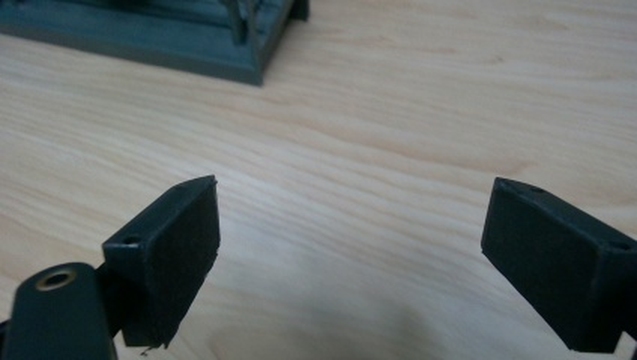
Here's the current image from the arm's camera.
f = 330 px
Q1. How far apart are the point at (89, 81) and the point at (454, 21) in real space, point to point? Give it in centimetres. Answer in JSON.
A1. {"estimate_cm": 27.3}

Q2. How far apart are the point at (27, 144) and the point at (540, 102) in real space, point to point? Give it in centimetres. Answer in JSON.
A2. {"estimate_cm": 29.8}

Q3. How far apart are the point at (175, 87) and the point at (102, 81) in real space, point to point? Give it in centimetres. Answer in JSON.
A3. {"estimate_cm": 5.1}

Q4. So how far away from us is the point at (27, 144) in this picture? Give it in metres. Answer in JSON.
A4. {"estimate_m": 0.180}

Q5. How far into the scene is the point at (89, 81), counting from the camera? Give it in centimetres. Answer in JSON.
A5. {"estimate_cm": 21.5}

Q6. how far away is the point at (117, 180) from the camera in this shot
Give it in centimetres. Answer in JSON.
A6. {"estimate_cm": 16.4}

